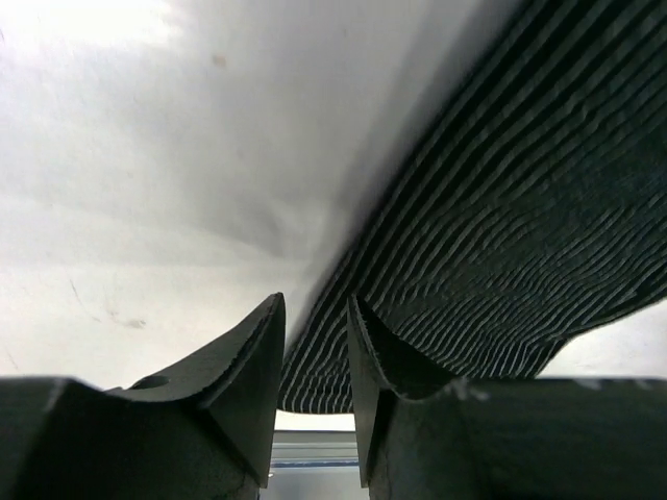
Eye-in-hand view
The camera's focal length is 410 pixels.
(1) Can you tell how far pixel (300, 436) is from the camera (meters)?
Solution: About 0.345 meters from the camera.
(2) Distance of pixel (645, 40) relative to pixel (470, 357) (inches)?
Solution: About 6.6 inches apart.
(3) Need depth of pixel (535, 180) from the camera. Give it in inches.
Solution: Its depth is about 5.6 inches.
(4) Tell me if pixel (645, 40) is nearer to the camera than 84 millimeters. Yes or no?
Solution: no
